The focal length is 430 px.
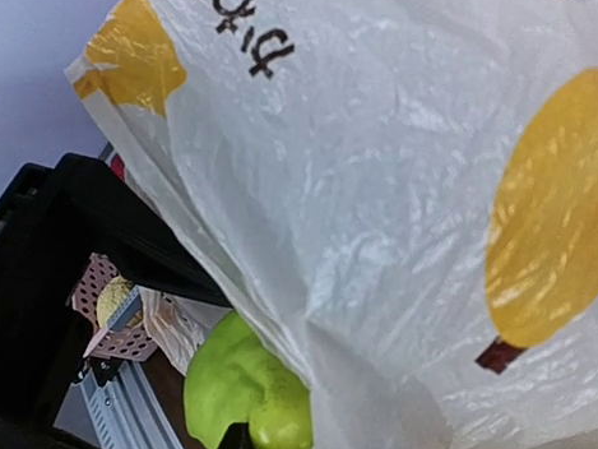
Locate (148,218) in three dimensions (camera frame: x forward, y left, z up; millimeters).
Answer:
(136, 49, 2)

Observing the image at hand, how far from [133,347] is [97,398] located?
143 mm

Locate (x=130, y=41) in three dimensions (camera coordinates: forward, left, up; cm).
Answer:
(8.2, 3.6, 3.9)

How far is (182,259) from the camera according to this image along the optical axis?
12.9 cm

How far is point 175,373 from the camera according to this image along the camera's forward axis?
0.415 m

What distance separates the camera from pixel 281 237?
0.236 ft

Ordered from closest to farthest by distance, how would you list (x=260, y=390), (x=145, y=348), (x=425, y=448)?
(x=425, y=448)
(x=260, y=390)
(x=145, y=348)

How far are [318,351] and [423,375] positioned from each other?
0.057ft

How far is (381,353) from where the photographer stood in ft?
0.214

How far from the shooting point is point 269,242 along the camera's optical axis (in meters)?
0.073

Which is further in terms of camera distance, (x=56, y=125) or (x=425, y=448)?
(x=56, y=125)

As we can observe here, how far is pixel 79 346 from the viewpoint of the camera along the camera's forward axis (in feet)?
0.526

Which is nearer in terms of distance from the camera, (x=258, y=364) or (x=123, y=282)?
(x=258, y=364)

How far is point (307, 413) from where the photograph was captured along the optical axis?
0.263 feet

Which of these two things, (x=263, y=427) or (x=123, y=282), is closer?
(x=263, y=427)

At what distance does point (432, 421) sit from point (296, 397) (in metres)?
0.030

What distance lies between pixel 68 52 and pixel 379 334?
66.9 cm

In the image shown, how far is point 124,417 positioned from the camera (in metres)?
0.439

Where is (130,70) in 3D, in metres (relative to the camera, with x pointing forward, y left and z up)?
(0.084, 0.036, 0.033)

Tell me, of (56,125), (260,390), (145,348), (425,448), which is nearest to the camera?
(425,448)

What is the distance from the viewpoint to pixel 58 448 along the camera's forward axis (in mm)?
100

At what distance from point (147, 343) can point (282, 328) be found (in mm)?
405
